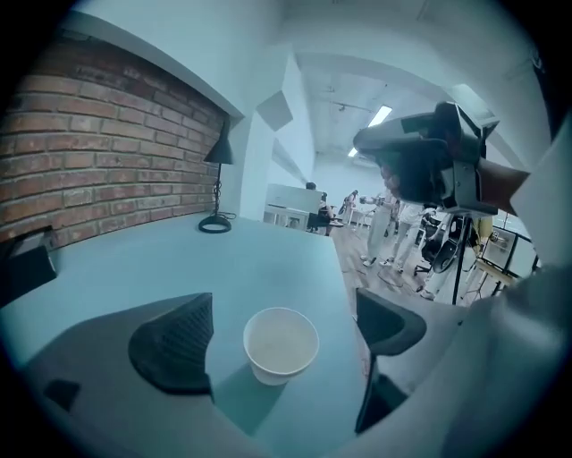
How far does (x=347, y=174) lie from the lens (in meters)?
4.811

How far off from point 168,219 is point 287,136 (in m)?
1.587

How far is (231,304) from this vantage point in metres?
0.213

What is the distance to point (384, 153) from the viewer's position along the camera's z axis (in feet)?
0.422

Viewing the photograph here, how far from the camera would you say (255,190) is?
102.5cm

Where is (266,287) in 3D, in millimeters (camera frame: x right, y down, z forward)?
(-46, 131, 279)

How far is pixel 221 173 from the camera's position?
0.851 metres

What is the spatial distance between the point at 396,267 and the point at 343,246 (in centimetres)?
112.4

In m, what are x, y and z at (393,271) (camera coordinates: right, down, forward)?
(1.797, 0.750, 1.900)

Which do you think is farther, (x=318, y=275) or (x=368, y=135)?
(x=318, y=275)

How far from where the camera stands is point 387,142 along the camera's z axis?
0.115 m

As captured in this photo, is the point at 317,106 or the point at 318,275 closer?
the point at 318,275

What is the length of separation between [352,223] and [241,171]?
5126 mm

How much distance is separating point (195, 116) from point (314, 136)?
396.4cm

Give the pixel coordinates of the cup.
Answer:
(281, 345)

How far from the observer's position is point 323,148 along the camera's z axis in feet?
15.688

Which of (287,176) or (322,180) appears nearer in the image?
(287,176)

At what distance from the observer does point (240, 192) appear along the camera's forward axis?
852mm
